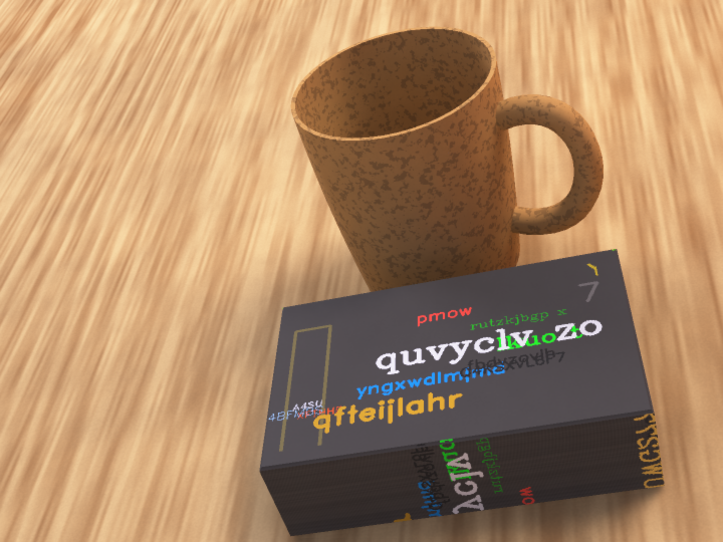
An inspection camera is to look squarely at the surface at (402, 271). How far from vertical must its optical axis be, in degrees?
84

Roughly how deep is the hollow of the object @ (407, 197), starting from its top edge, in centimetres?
8

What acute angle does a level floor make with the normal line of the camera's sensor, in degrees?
37

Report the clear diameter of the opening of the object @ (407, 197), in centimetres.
7

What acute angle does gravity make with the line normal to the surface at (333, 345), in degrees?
0

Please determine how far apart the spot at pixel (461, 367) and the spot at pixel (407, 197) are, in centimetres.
7

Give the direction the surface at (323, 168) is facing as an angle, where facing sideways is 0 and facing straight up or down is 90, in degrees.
3

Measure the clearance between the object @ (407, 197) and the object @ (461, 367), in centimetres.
2

